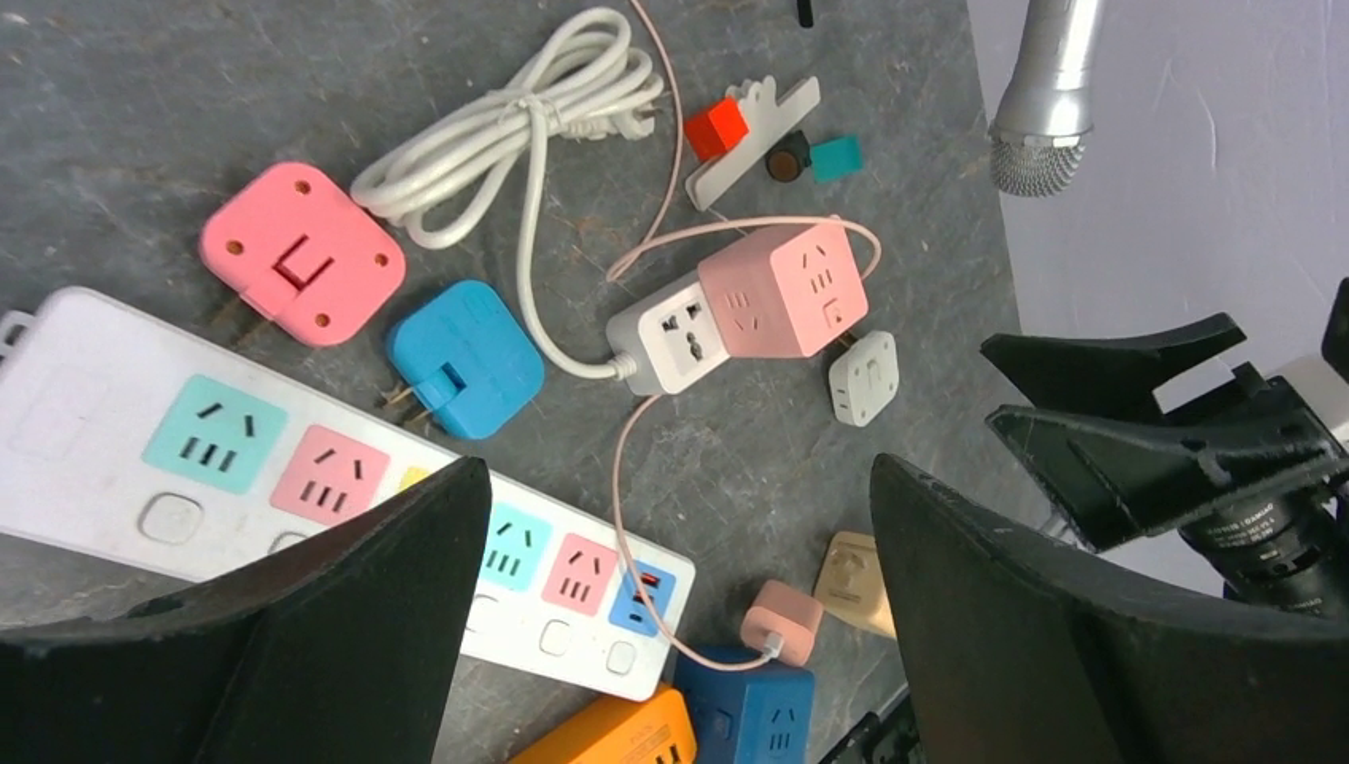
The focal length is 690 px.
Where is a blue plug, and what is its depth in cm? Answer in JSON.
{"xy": [465, 358], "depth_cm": 31.5}
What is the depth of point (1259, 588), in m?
0.333
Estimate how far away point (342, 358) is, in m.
0.299
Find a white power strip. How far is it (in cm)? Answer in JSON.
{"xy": [185, 462], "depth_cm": 23.9}
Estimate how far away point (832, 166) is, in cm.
49.2
